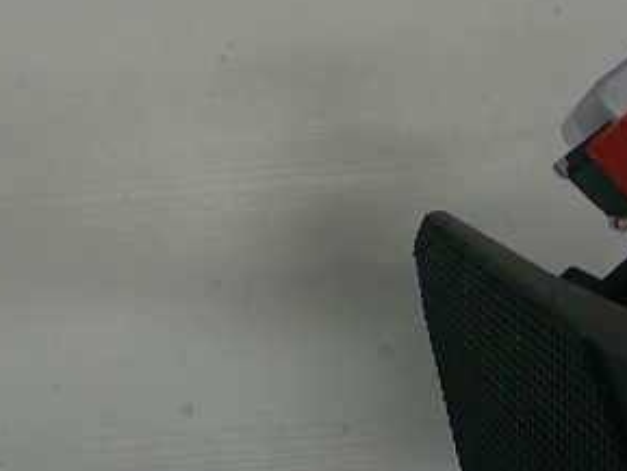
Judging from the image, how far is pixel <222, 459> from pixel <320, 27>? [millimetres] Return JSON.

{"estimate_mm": 184}

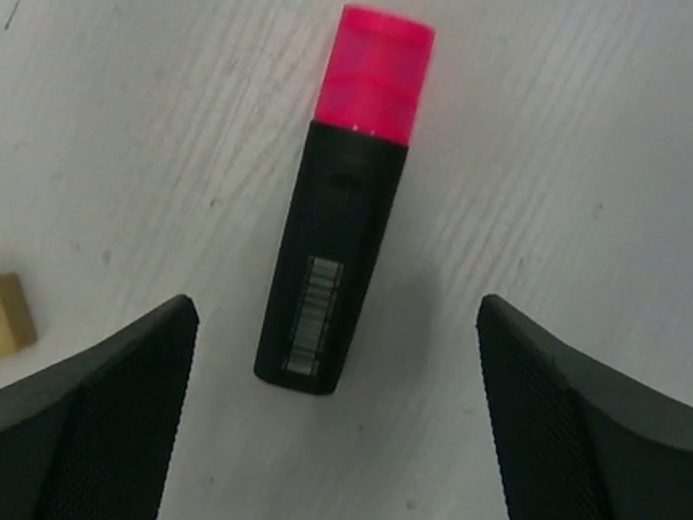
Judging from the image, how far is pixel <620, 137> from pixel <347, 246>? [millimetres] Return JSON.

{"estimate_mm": 86}

